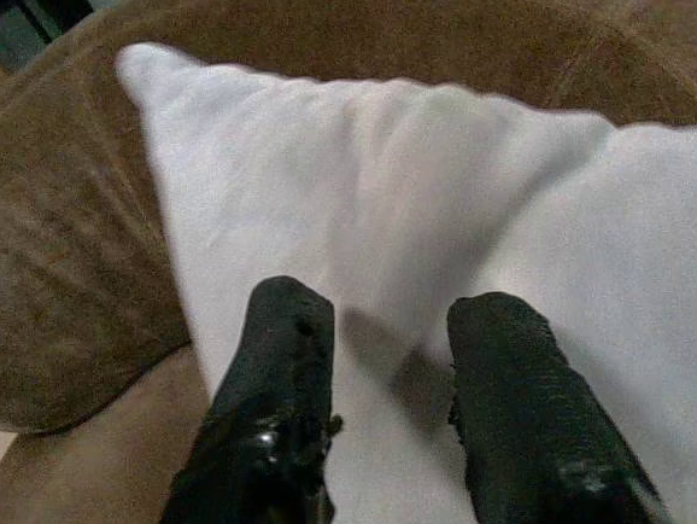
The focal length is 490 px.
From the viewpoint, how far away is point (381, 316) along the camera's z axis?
0.127m

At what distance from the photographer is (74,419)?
0.567 metres

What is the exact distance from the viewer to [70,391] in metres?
0.550

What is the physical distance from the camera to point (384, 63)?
375 mm

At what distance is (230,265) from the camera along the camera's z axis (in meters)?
0.177

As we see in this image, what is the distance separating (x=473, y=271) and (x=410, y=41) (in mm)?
290

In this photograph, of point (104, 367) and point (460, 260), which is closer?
point (460, 260)

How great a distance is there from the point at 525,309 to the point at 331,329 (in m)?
0.034

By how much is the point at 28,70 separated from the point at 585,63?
51.4 cm

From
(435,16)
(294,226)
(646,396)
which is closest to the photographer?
(646,396)

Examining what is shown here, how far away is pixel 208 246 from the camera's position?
0.188 meters

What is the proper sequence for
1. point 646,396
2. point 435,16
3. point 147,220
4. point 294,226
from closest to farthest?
point 646,396 < point 294,226 < point 435,16 < point 147,220

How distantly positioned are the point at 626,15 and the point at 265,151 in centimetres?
26.0

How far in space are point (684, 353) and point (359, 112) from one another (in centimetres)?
12.0

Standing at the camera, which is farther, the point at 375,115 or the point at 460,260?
the point at 375,115

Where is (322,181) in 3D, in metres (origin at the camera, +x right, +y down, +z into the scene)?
(-0.009, -0.026, 0.161)

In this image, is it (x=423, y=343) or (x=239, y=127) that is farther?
(x=239, y=127)

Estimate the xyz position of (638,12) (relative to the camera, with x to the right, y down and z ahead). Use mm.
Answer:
(178, -153, 297)

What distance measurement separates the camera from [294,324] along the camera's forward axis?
7.7 cm

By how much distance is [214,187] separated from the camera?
0.189 metres

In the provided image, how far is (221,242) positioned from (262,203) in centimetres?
2.4

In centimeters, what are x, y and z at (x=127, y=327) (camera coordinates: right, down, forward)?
(-25.2, 7.5, 55.5)

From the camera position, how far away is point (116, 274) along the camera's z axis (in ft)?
1.719
